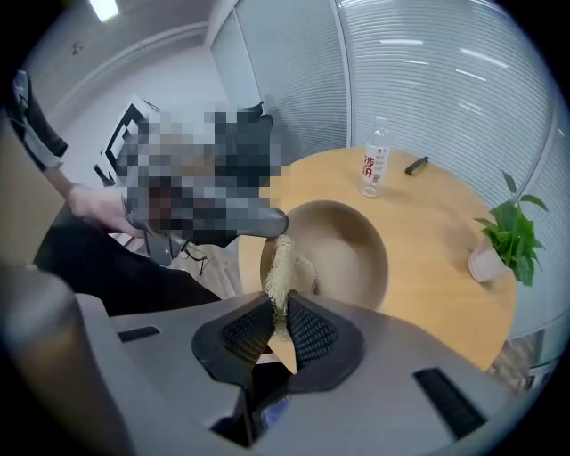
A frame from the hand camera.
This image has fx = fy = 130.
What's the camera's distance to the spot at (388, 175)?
430 mm
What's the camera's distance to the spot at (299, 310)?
85 mm
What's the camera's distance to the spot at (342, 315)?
61 mm
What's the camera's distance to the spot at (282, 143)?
1513 mm
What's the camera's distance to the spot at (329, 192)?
425 mm
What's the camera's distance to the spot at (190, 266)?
1273 mm
